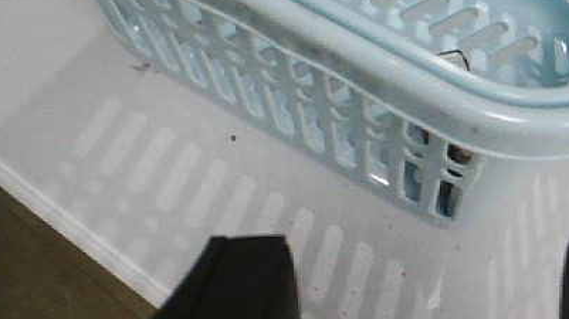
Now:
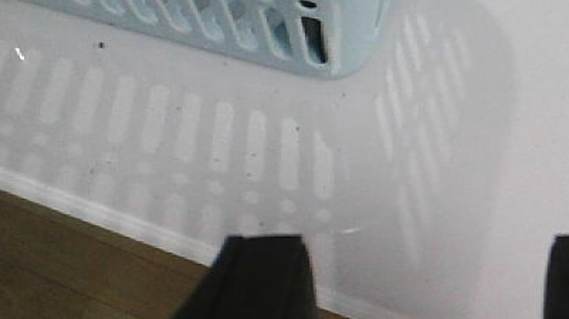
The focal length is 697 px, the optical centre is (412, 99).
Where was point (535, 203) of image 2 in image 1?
out of view
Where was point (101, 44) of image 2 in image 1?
[233, 137]
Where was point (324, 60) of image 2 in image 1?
[448, 215]
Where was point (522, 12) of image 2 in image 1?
out of view
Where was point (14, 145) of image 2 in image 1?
[127, 223]
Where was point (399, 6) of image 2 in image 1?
[532, 163]
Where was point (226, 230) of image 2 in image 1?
out of view
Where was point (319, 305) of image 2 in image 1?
out of view
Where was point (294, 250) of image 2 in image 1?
on the gripper
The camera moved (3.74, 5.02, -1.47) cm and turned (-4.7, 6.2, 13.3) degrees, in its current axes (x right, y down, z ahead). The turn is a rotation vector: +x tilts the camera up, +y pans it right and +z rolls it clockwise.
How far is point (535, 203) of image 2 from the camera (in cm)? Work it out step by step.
Match in image 1: out of view, so can't triangulate
Depth by eye: about 38.2 cm
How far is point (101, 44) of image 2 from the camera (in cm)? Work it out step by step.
Match in image 1: (233, 137)
Lens distortion: small
Without the rotation = (233, 137) rotated by (4.7, -6.2, -13.3) degrees = (159, 131)
Parallax in y = 131 - 44 = 87 px
Pixels from centre = 131 - 99 = 32 px
Depth = (focal length * move down - pixels from centre * move ahead) / parallax = (697 * 5.02 - 32 * (-1.47)) / 87 = (3498.94 - (-47.04)) / 87 = 3545.98 / 87 = 40.8 cm
